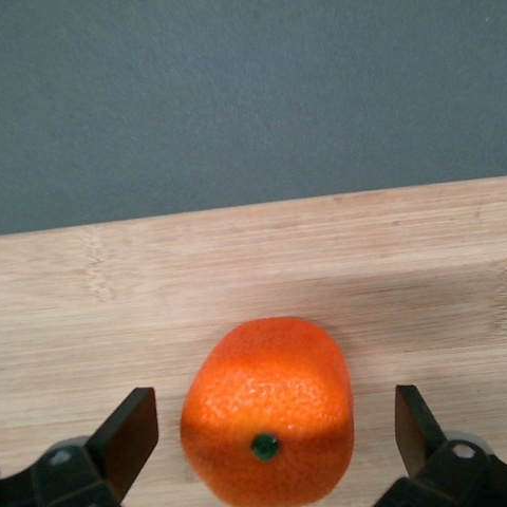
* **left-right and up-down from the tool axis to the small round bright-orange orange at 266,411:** left 0.2cm, up 1.4cm
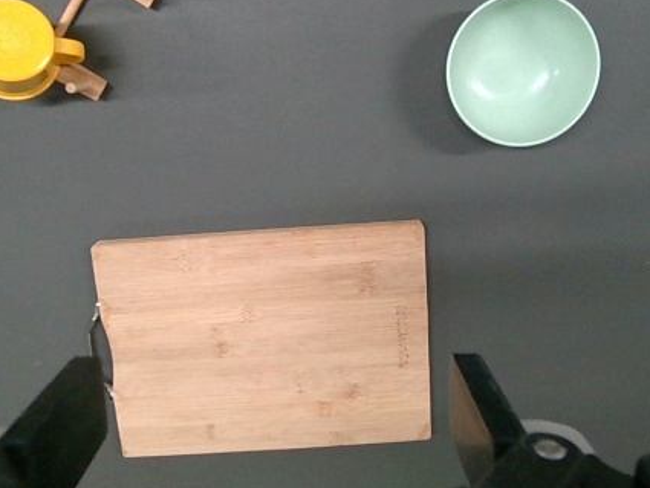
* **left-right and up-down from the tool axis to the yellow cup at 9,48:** left 22.9cm, up 13.0cm
